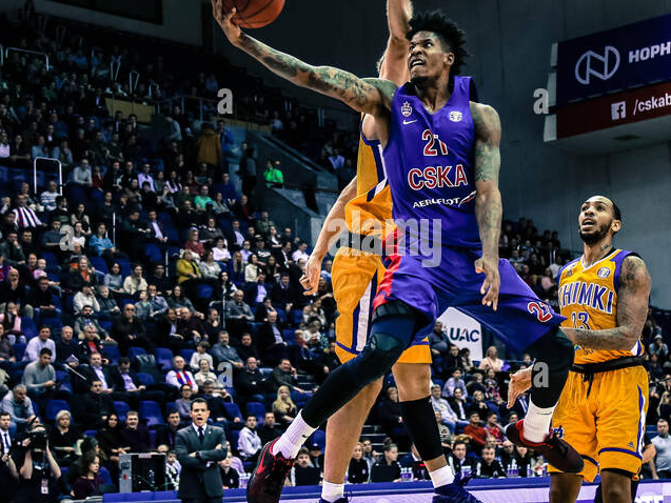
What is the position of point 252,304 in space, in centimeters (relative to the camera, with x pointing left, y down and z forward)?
(126, 81, 2006)

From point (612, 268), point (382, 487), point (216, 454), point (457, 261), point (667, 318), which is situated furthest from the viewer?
point (667, 318)

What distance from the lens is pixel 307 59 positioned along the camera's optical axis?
3401 centimetres

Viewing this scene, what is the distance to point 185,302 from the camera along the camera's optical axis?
18.7 metres

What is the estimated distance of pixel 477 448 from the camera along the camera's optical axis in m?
18.2

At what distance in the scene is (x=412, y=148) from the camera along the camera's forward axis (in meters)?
5.72

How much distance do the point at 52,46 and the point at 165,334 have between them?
35.1 feet

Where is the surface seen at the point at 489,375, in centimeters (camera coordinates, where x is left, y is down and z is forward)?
(-240, 193, 2049)

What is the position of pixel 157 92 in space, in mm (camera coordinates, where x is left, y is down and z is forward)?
(3687, -3306, 27728)

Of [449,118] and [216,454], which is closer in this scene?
[449,118]

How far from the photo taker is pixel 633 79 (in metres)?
29.6

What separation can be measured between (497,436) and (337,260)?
12.3 m

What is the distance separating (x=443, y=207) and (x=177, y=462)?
967 cm

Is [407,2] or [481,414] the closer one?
[407,2]

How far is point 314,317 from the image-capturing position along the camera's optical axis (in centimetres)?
2015

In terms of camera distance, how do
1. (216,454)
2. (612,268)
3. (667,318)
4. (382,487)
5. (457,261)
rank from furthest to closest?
(667,318), (382,487), (216,454), (612,268), (457,261)

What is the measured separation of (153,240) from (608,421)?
48.7 ft

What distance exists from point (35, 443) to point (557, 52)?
68.7ft

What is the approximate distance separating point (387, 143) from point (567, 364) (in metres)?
1.25

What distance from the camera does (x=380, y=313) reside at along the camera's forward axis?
5.39 metres

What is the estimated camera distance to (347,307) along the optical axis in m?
6.41

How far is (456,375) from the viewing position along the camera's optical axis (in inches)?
767

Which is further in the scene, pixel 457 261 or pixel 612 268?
pixel 612 268
